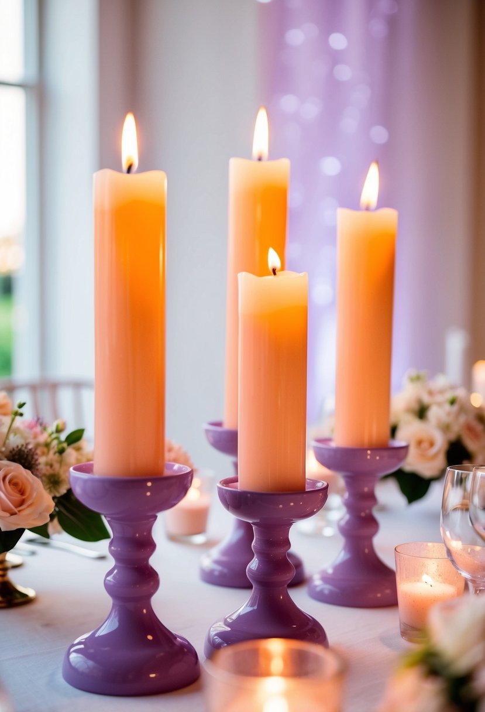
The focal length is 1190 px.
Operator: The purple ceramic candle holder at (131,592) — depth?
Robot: 80.2cm.
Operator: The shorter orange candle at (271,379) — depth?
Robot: 80.6cm.
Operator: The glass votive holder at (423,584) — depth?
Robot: 85.9cm.
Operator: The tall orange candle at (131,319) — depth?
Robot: 79.6cm.
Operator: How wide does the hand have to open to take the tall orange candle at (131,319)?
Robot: 4.4cm.
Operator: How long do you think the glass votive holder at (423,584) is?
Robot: 7.4cm.
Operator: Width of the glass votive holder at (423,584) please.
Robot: 4.9cm.
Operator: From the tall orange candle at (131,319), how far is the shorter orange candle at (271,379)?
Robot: 10.3cm.
